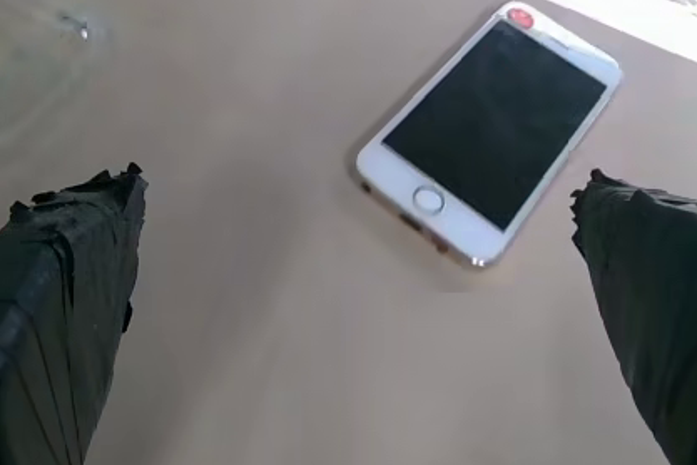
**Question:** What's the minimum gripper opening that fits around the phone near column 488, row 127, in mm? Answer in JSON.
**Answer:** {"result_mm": 53}

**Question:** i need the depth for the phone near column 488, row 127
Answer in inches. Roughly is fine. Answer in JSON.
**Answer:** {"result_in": 9}

